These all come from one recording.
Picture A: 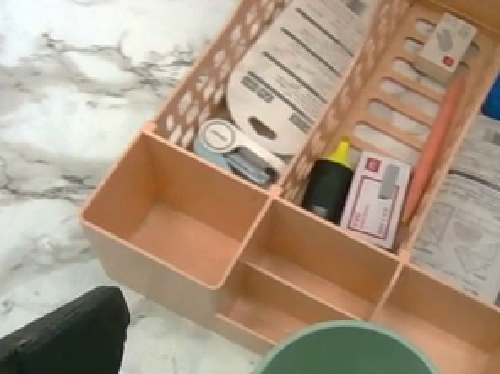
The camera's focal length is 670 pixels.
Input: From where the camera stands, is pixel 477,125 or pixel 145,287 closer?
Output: Pixel 145,287.
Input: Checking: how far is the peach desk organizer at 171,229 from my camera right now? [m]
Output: 0.448 metres.
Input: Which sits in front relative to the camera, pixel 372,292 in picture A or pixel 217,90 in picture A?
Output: Pixel 372,292 in picture A.
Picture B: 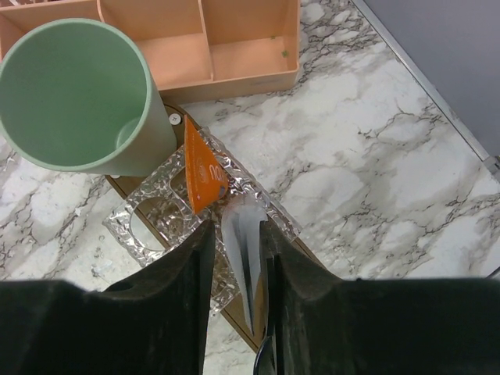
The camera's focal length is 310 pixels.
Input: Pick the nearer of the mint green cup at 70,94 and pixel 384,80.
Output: The mint green cup at 70,94.
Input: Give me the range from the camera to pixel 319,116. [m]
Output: 0.329 metres.
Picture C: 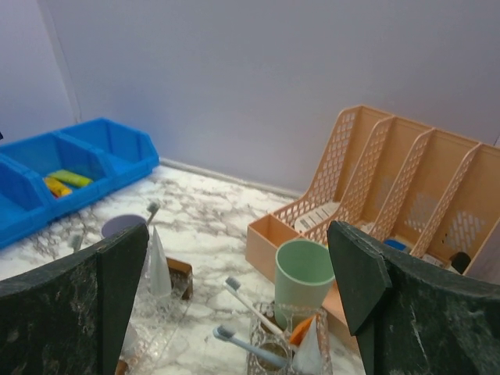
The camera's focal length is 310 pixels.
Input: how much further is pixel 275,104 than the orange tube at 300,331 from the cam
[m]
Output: 0.442 metres.
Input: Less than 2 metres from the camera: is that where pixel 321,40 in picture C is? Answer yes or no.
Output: Yes.
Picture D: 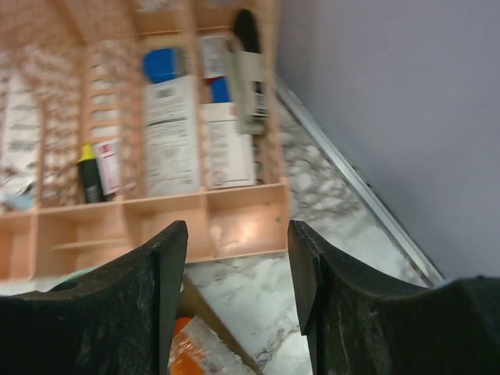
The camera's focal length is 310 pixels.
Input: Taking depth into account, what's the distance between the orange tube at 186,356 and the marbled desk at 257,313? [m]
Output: 0.114 metres.
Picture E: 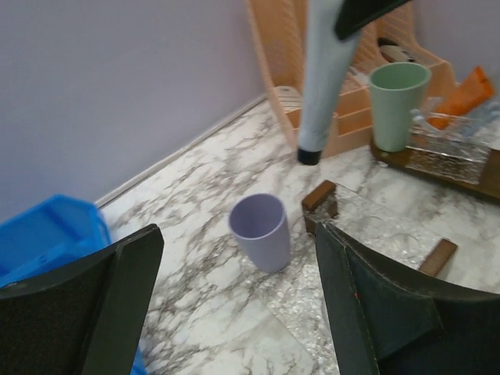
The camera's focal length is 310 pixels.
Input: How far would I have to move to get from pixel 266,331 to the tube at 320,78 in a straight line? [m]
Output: 0.316 metres.
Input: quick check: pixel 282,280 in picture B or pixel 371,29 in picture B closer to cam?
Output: Pixel 282,280 in picture B.
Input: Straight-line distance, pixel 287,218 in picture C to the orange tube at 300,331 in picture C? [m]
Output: 0.359 metres.
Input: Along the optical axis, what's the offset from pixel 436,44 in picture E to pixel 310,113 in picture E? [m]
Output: -0.412 metres.
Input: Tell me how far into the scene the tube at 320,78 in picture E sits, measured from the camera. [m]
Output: 0.267 metres.
